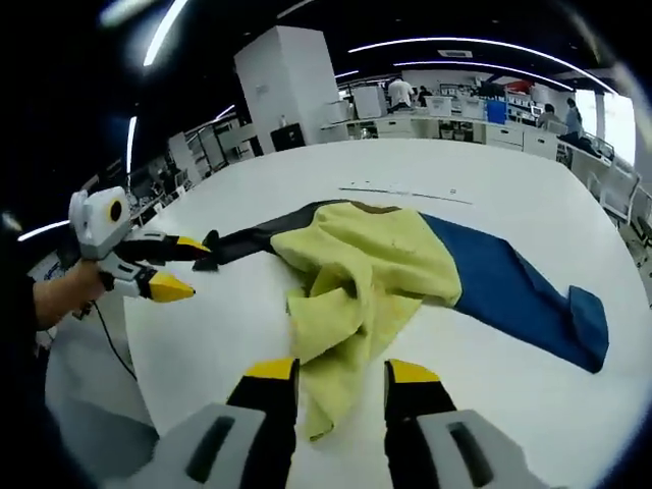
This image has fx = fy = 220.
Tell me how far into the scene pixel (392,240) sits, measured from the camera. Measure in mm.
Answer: About 269 mm
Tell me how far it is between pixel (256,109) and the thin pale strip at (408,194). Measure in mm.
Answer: About 3230 mm
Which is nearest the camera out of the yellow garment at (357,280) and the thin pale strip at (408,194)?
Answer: The yellow garment
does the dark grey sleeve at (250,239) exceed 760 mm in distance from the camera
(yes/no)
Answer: No
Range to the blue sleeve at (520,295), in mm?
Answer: About 170 mm
